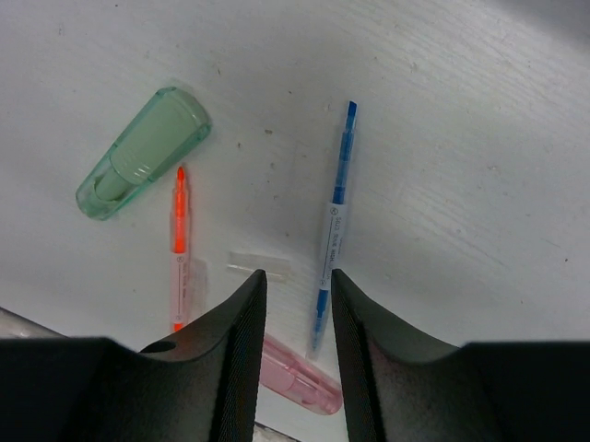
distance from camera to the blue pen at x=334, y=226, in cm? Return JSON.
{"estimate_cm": 18.1}

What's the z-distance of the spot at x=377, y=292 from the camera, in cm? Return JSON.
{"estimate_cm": 19.5}

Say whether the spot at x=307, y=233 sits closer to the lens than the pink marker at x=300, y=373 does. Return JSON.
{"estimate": true}

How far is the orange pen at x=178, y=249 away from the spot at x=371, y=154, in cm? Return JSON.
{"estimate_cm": 11.1}

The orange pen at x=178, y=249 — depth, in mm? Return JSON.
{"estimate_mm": 193}

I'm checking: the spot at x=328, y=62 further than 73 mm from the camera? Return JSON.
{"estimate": true}

